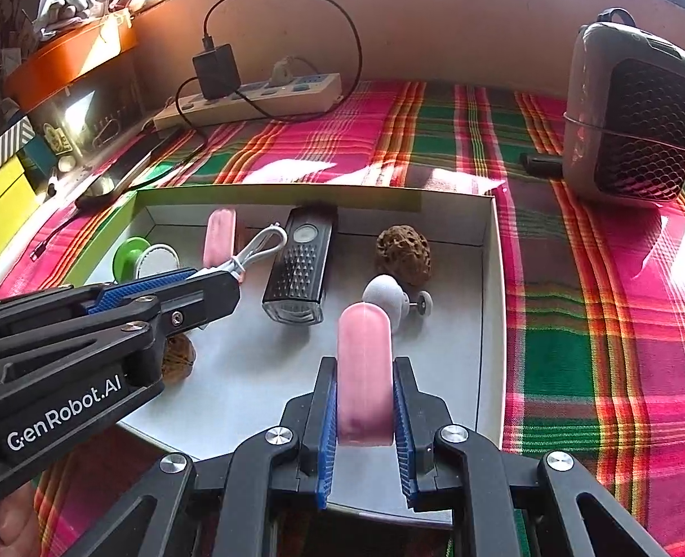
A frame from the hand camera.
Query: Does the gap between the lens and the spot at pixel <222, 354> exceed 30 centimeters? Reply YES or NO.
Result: NO.
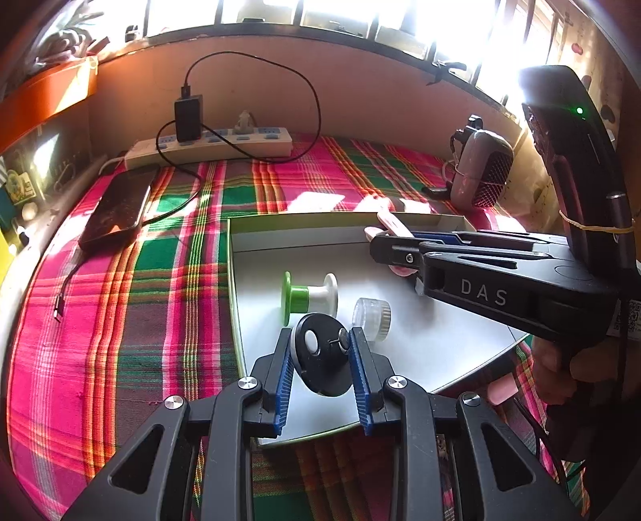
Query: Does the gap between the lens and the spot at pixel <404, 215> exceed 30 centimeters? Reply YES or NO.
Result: NO.
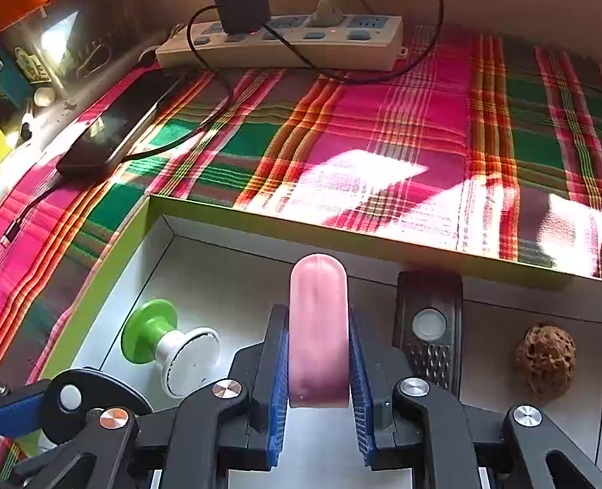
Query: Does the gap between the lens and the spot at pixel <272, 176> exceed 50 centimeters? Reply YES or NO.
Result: NO.
